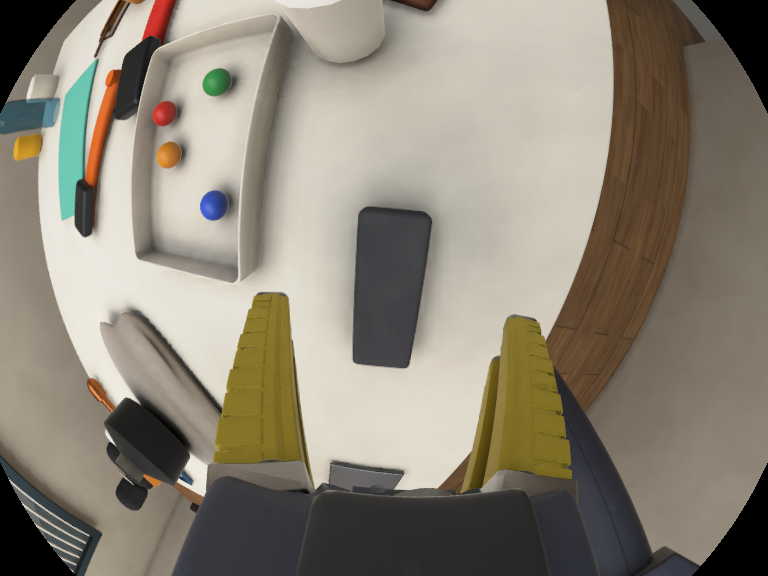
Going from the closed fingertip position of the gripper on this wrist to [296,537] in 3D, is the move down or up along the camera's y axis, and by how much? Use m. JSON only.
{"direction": "down", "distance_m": 0.018}

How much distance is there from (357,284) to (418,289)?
44 mm

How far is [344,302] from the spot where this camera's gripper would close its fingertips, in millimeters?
86

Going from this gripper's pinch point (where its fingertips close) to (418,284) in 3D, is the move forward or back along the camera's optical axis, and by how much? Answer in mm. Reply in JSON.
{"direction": "forward", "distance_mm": 34}

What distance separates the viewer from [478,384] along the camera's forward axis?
9.91 inches

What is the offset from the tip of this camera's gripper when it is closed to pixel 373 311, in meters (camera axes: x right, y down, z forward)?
(-0.015, -0.011, 0.044)

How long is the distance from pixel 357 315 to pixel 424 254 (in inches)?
2.66

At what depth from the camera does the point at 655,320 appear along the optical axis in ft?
3.07

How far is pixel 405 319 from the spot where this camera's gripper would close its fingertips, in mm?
47

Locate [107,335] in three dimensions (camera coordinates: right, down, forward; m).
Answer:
(-0.448, 0.077, 0.229)

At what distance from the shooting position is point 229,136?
15.9 cm

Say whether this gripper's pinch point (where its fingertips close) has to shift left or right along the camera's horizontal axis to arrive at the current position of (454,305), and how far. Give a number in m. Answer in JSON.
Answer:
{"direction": "right", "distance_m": 0.054}

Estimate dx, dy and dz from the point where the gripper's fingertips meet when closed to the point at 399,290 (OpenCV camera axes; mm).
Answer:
(4, -26, 36)

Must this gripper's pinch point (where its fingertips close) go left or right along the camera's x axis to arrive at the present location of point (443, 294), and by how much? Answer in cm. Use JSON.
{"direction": "right", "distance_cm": 4.3}

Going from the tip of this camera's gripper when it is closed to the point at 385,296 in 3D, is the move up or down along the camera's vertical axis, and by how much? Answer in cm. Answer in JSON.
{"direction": "up", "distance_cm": 2.2}

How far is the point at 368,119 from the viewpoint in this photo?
158mm

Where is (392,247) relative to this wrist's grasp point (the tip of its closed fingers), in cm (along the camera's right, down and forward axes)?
(-0.2, -5.5, 2.4)

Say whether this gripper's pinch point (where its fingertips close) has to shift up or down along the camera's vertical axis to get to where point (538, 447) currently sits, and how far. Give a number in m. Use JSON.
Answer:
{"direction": "down", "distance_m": 0.018}

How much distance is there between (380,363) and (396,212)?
0.403 feet

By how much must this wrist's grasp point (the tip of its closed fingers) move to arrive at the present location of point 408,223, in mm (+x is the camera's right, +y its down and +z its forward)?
(9, -70, 17)
